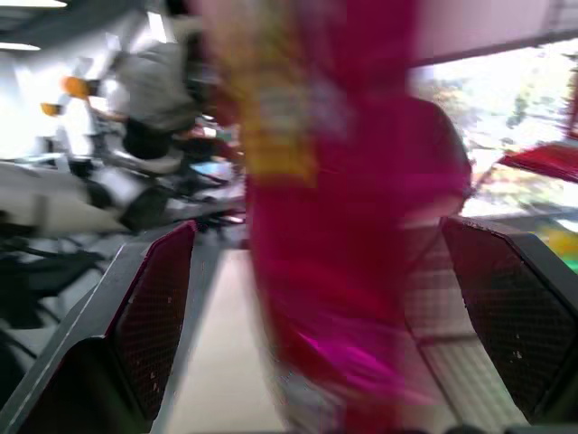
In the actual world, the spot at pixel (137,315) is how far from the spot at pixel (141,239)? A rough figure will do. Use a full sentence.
A straight line from the spot at pixel (137,315) to the spot at pixel (141,239) would be 2 centimeters long.
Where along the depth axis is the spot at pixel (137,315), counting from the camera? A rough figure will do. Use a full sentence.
From the viewpoint of this photo, the spot at pixel (137,315) is 7 centimeters away.
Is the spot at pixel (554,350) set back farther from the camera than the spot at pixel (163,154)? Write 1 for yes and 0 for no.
0
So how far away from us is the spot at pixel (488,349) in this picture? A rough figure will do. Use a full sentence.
The spot at pixel (488,349) has a depth from the camera of 8 centimeters.
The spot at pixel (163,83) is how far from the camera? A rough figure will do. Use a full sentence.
In this image, the depth of the spot at pixel (163,83) is roughly 28 centimeters.
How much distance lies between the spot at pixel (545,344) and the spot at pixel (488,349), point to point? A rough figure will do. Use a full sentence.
distance from the spot at pixel (545,344) to the spot at pixel (488,349) is roughly 2 centimeters
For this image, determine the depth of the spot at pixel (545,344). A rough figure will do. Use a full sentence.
The estimated depth of the spot at pixel (545,344) from the camera is 6 centimeters.
